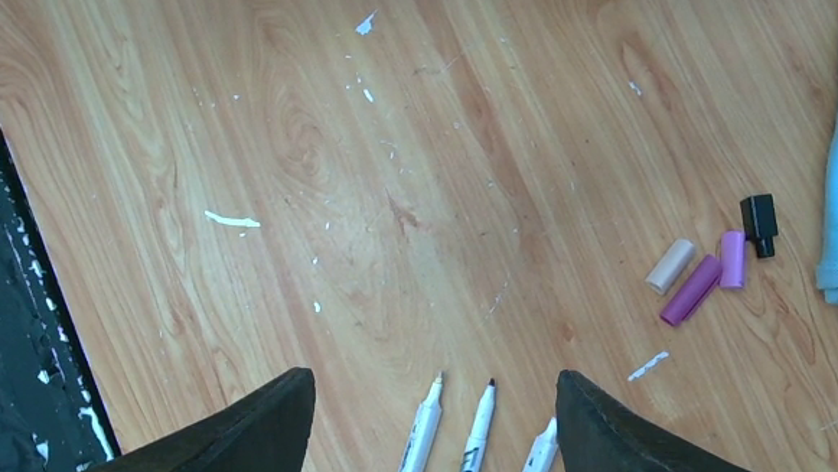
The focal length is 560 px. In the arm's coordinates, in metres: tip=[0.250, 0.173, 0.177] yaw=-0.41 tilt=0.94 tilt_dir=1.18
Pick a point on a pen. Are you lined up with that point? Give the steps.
Pen: pixel (476, 445)
Spot straight below the gripper: (452, 368)
Offset right in the picture ≈ 0.013 m
Offset up in the picture ≈ -0.041 m
Picture right, in the arm's axes = (cos(yaw), sin(yaw)) = (cos(-0.41), sin(-0.41)) = (0.917, -0.399)
Picture up, in the arm's axes = (-sin(yaw), cos(yaw)) = (0.399, 0.917)
Move = offset right * picture right + offset up * picture up = 0.013 * (0.917, -0.399) + (-0.041) * (0.399, 0.917) = (-0.004, -0.043) m
Target = tip + move = (0.250, 0.173) + (-0.004, -0.043) = (0.246, 0.130) m
Length of the move = sqrt((-0.004)^2 + (-0.043)^2) = 0.043 m
Lined up (within 0.02 m)? 0.043 >= 0.02, so no
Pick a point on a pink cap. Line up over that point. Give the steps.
Pink cap: pixel (731, 241)
Spot straight below the gripper: (452, 368)
Offset right in the picture ≈ 0.150 m
Offset up in the picture ≈ 0.069 m
Picture right, in the arm's axes = (cos(yaw), sin(yaw)) = (cos(-0.41), sin(-0.41)) = (0.917, -0.399)
Picture up, in the arm's axes = (-sin(yaw), cos(yaw)) = (0.399, 0.917)
Move = offset right * picture right + offset up * picture up = 0.150 * (0.917, -0.399) + 0.069 * (0.399, 0.917) = (0.165, 0.003) m
Target = tip + move = (0.250, 0.173) + (0.165, 0.003) = (0.415, 0.176) m
Length of the move = sqrt(0.165^2 + 0.003^2) = 0.165 m
Lined up before the move (within 0.02 m)? 0.165 >= 0.02, so no
